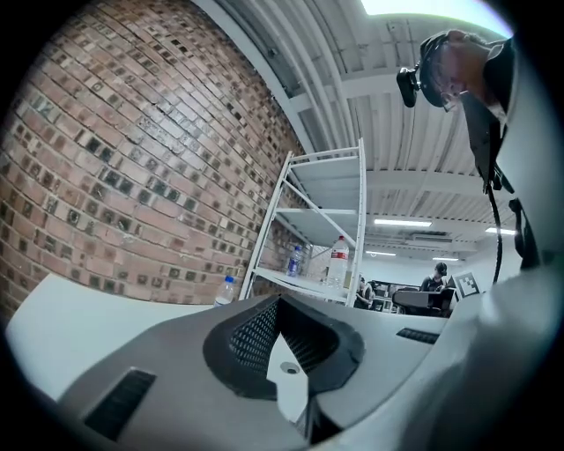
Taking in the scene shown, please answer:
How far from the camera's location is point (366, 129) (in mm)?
1401

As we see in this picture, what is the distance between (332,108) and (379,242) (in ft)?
15.025

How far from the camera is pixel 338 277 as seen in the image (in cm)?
72.4

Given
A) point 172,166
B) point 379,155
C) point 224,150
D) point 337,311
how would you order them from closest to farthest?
point 337,311 < point 172,166 < point 224,150 < point 379,155

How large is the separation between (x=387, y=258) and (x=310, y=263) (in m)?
4.449

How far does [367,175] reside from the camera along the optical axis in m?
2.045

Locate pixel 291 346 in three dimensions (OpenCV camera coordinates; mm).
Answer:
(7, 95, 81)

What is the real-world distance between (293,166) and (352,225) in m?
0.661

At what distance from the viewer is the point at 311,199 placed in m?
1.477

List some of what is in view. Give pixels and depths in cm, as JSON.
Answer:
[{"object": "bottle", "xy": [227, 290], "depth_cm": 42.2}]

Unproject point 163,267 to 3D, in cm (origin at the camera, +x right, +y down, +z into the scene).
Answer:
(-49.0, 18.0, 42.6)

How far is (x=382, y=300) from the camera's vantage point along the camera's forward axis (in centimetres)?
342.6

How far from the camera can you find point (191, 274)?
0.532 m

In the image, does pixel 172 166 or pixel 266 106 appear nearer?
pixel 172 166

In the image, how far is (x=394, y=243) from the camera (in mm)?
3731

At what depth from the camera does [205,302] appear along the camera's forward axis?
58.3 cm

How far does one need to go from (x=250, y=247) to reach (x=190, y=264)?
38.6cm

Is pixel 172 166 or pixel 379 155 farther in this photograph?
pixel 379 155
